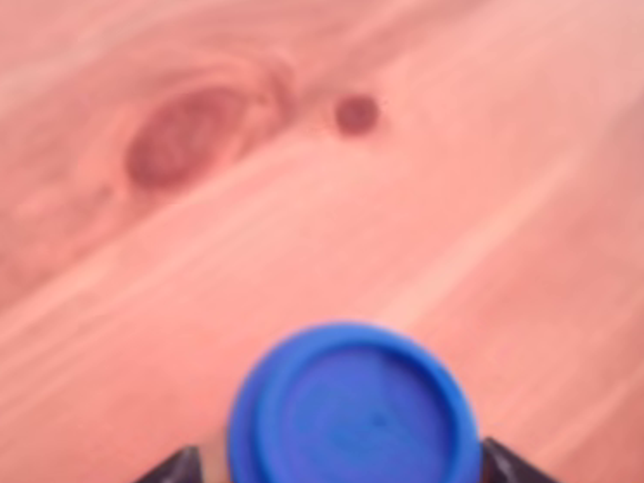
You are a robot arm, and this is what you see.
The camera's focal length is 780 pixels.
How far from the camera would you say the spot at x=341, y=222 is in millimeters? -> 173 millimetres
I need to know: is the spot at x=291, y=51 nearer the camera than the spot at x=360, y=284 is? Return a boolean. -> false
At what distance from the camera does the spot at x=193, y=6 appear in millimeters? -> 195 millimetres
How far off is the spot at x=193, y=6 from the spot at x=452, y=239 in millimeters? -> 85 millimetres
Is the spot at x=257, y=153 more than 80 millimetres from where the picture was taken? Return a boolean. -> true
From the spot at x=291, y=51, how far is the spot at x=257, y=153 in millimeters? -> 33 millimetres
The spot at x=452, y=239 — depth in millimeters? -> 177 millimetres
